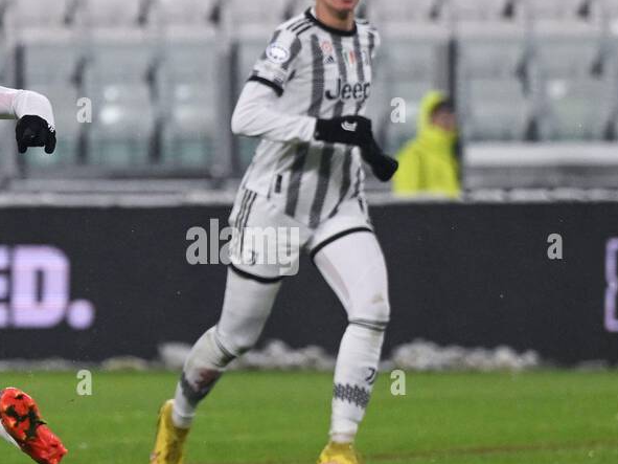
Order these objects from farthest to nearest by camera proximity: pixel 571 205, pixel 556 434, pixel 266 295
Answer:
pixel 571 205
pixel 556 434
pixel 266 295

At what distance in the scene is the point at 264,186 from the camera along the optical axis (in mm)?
9258

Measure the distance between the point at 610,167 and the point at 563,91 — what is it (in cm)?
72

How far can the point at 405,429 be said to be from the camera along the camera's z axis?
12.2 metres

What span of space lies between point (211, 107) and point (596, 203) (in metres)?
3.29

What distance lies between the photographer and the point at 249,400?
46.8ft

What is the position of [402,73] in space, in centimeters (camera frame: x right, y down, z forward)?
(75, -127, 1775)

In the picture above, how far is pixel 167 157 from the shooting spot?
17.8m

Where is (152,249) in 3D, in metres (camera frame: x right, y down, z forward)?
(-1.18, 0.13, 16.43)

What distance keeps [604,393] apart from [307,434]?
123 inches

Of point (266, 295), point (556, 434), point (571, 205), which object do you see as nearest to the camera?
point (266, 295)

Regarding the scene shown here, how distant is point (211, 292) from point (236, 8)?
19.3ft

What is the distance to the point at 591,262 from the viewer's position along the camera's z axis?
53.2 ft

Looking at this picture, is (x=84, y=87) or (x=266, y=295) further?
(x=84, y=87)

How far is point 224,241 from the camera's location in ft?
53.6

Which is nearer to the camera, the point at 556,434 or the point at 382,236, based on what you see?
the point at 556,434

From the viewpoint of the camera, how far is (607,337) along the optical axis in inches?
640

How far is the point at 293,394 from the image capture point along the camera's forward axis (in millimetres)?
14673

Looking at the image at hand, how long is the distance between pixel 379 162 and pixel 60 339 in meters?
8.23

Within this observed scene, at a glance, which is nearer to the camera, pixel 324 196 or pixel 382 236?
pixel 324 196

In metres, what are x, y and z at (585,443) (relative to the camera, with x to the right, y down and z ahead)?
(1.43, 1.09, 11.32)

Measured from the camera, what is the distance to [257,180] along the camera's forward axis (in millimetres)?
9305

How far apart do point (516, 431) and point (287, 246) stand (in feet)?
11.0
